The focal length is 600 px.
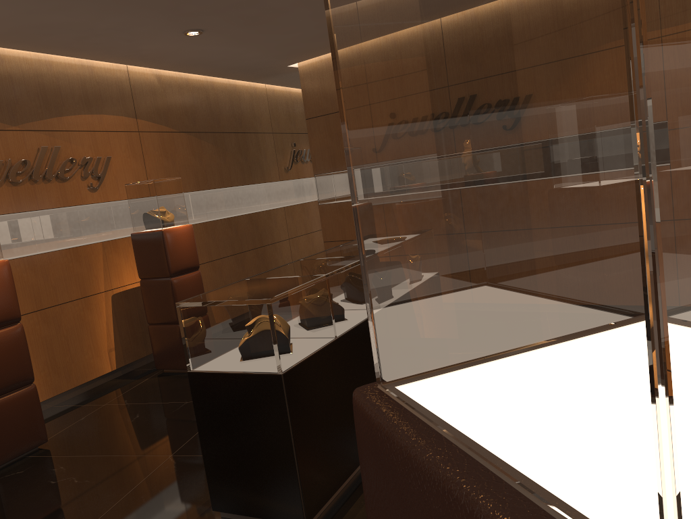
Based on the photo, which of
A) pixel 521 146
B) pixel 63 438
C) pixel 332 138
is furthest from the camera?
pixel 332 138

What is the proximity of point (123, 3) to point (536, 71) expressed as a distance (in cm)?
503

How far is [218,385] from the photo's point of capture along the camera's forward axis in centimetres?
310

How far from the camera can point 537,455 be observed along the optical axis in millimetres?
396

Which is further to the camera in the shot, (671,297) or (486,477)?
(486,477)

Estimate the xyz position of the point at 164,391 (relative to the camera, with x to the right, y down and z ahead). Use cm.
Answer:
(-171, 125, 568)

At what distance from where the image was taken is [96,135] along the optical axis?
631cm

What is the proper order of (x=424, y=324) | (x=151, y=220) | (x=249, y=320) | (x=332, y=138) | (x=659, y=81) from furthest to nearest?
(x=332, y=138) > (x=151, y=220) > (x=249, y=320) > (x=424, y=324) > (x=659, y=81)

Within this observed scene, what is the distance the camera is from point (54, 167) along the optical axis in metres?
5.84

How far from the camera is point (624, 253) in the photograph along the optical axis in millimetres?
293

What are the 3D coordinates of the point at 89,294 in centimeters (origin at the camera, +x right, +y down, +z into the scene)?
(-261, 35, 610)

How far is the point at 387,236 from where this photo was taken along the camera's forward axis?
571 millimetres

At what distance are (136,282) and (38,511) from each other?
3.28m

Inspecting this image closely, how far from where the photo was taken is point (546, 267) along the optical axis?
353mm

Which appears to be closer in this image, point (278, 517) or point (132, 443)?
point (278, 517)

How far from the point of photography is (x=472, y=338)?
45 cm

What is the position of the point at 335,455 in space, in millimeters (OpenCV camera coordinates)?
(-54, 1081, 3312)

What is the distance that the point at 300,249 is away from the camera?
9.78 m

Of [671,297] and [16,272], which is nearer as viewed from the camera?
[671,297]

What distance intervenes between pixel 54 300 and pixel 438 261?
19.7 feet

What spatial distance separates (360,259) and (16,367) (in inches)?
183

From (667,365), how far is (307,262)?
148 inches

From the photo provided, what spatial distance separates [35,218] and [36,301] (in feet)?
2.53
